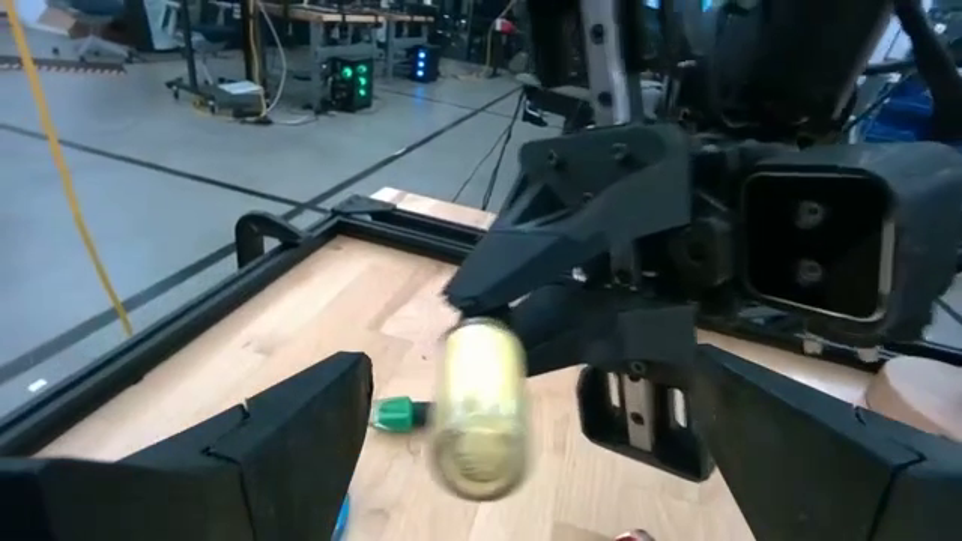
Q1. If the end effector should aim straight at the gold bottle near [478, 421], what in-plane move is needed? Write numbers in words.
A1. left one centimetre; down zero centimetres

